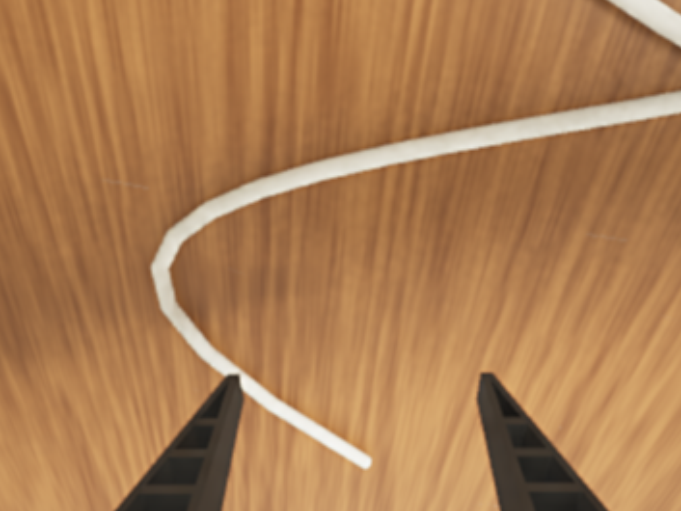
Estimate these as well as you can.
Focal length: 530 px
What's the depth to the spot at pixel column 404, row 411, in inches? 9.1in
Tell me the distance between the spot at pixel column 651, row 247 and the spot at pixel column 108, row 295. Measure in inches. 7.8in
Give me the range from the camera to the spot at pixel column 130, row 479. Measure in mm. 273mm
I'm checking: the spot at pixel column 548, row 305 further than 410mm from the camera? no
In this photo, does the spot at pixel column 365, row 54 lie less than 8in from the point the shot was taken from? yes
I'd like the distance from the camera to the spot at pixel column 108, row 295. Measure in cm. 20.6cm
